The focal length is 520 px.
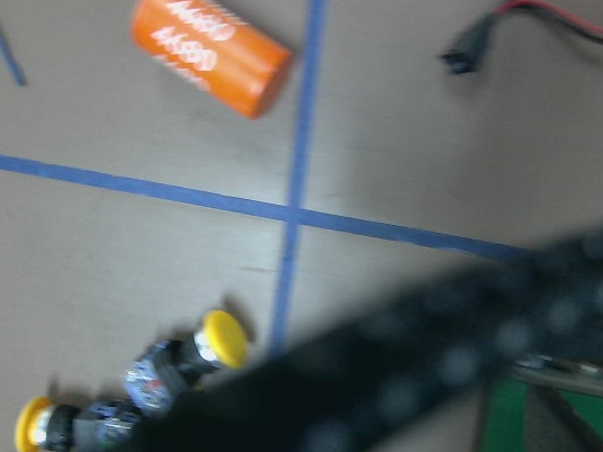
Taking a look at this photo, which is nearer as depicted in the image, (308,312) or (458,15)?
(458,15)

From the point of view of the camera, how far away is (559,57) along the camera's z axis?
0.980 ft

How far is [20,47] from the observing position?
34.3 centimetres

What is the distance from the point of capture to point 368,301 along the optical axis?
340 millimetres

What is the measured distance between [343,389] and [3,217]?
1.048 ft

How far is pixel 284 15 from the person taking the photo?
317mm

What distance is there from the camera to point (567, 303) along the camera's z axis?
0.549ft

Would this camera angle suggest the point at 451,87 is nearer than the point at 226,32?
No

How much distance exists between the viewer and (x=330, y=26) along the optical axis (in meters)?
0.31

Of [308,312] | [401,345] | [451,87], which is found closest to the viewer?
[401,345]

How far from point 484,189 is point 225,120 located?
168mm

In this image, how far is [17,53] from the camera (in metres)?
0.34

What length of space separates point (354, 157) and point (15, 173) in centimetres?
23.0

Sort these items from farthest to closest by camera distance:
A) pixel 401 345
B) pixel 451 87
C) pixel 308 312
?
pixel 308 312
pixel 451 87
pixel 401 345

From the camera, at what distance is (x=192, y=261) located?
1.155ft

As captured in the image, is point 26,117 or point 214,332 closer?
point 214,332

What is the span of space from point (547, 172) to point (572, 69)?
2.44 inches

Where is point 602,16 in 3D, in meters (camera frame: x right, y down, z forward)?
(0.174, -0.121, 0.292)

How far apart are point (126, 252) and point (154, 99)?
0.10m

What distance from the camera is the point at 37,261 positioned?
1.205ft

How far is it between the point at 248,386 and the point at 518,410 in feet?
0.61

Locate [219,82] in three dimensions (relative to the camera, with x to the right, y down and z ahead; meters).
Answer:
(-0.045, -0.079, 0.288)

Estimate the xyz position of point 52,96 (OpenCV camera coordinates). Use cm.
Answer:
(-16.3, -8.5, 34.6)
